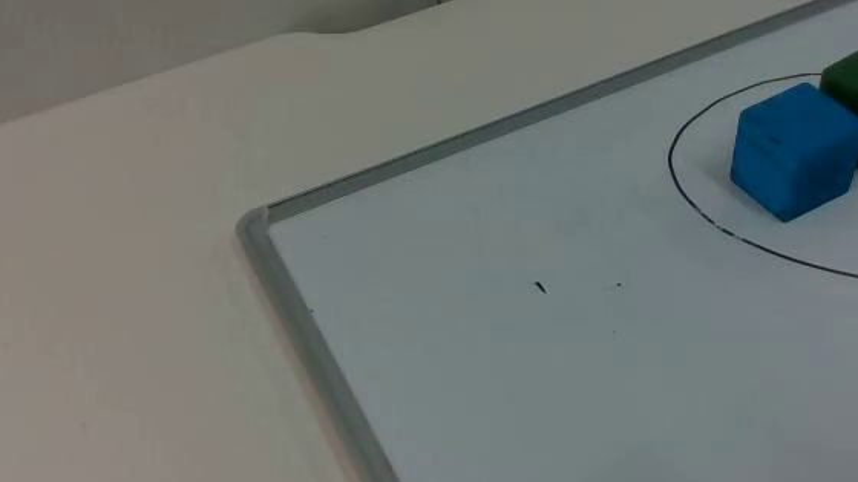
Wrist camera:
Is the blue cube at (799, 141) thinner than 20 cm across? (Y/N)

Y

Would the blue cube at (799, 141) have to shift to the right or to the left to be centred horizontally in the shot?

left

